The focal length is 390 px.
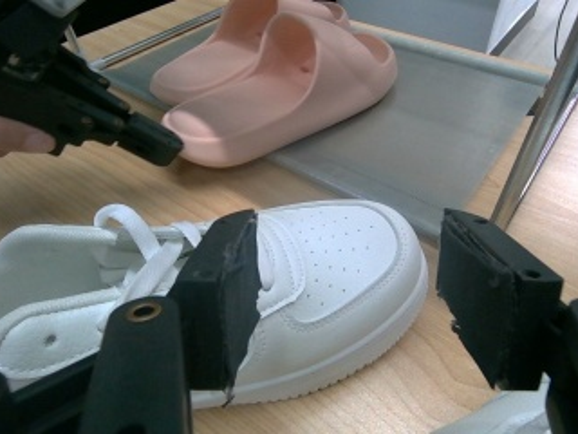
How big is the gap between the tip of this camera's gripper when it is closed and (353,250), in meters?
0.086

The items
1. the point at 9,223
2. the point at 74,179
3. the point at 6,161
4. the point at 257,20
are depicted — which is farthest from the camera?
the point at 257,20

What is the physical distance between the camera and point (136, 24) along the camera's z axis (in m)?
0.577

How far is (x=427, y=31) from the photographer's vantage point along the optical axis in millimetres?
1674

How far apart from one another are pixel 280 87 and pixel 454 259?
30.4cm

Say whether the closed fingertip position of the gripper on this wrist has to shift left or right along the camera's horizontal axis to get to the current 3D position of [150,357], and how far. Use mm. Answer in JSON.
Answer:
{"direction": "left", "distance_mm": 37}

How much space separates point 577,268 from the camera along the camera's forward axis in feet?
0.791

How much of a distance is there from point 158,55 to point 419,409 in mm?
485

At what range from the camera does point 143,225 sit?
0.169 meters

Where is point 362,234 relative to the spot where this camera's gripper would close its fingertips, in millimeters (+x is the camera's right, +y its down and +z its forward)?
(22, 3, 91)

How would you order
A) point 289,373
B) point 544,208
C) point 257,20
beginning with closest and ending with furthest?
1. point 289,373
2. point 544,208
3. point 257,20

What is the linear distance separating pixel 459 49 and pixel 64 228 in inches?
17.48

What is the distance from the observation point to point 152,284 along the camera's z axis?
15.3 cm

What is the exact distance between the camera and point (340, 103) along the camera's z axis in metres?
0.349

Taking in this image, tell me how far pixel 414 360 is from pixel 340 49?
0.842ft

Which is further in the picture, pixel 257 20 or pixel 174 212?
pixel 257 20

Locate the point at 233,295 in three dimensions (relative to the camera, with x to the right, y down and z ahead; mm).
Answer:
(-11, 16, 81)

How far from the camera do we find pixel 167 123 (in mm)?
318

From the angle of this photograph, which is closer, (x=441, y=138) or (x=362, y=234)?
(x=362, y=234)

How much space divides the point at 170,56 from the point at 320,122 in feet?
0.840

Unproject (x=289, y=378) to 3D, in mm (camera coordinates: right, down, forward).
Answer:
(1, 77, 187)

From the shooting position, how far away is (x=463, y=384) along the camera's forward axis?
0.660 ft

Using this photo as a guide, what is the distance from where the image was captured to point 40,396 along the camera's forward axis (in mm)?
63

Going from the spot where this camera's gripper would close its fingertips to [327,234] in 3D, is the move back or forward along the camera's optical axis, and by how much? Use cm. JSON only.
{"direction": "forward", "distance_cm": 9.1}

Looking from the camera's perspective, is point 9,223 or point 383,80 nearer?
point 9,223

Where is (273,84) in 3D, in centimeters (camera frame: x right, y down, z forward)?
(-1.4, -12.4, 36.7)

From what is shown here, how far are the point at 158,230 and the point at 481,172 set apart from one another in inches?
9.85
